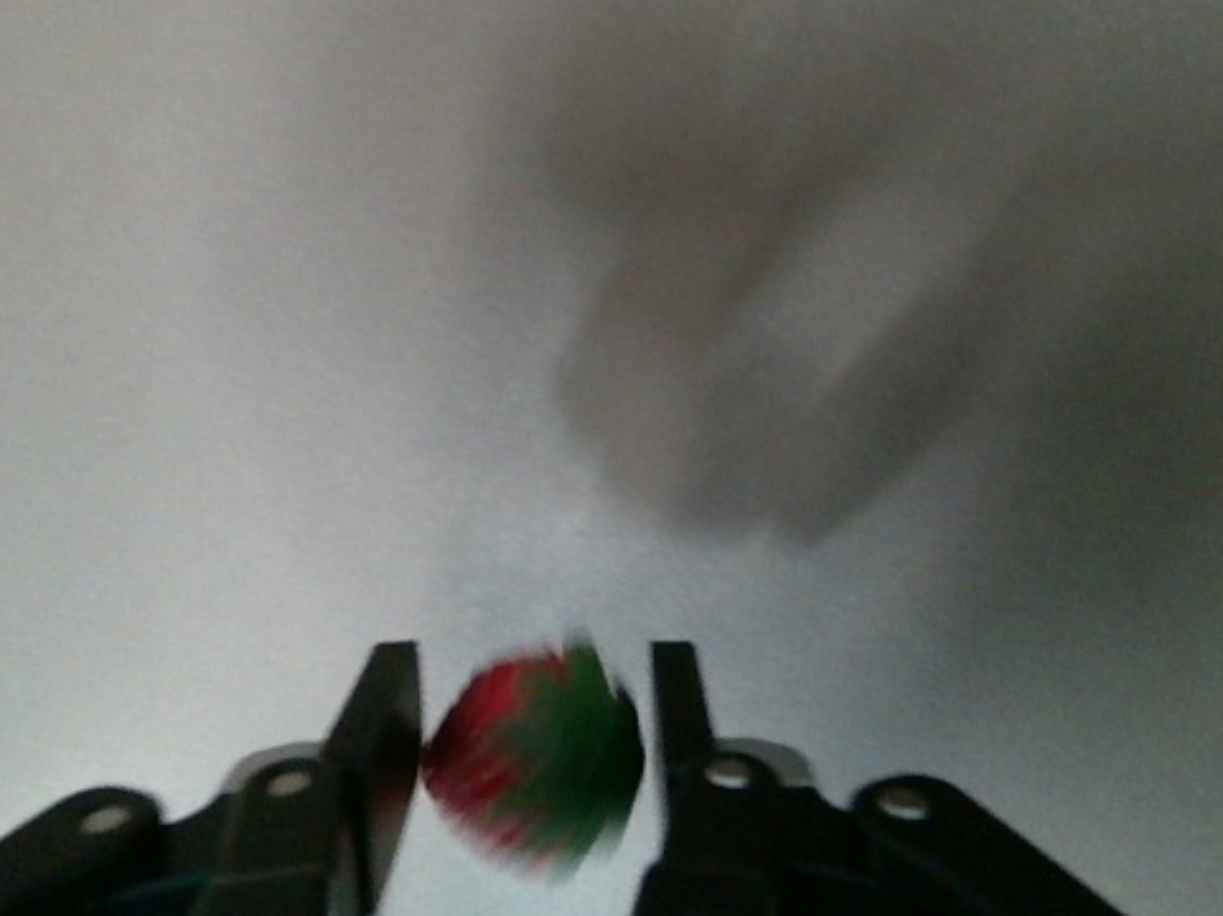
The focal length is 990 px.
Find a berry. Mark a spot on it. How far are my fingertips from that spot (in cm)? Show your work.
Where the fingertips would meet: pixel (534, 693), depth ~ 16.4 cm
Berry: pixel (535, 759), depth ~ 14.0 cm
Ahead = object depth - fingertip depth = 14.0 - 16.4 = -2.4 cm
Right of the fingertips ~ 0.2 cm
Down from the fingertips ~ 0.1 cm
Straight-line distance = sqrt(ahead**2 + right**2 + down**2) = sqrt((-2.4)**2 + 0.2**2 + 0.1**2) = 2.4 cm
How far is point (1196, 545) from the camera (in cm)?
13.8
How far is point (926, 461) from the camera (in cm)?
14.6
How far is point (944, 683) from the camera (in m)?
0.166
